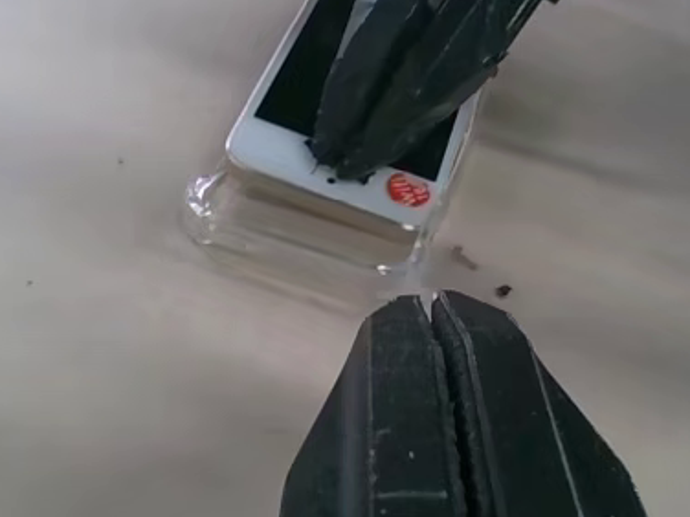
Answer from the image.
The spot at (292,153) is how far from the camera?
roughly 16.6 cm

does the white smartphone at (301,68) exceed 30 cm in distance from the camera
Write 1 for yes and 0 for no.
0

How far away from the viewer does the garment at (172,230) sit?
not in frame

